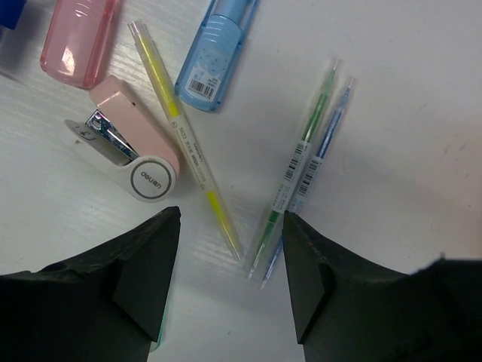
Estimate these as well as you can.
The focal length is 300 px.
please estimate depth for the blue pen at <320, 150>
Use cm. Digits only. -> 19.3
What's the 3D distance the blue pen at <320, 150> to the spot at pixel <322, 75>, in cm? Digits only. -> 4.7
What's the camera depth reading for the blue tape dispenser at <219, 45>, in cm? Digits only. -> 15.7
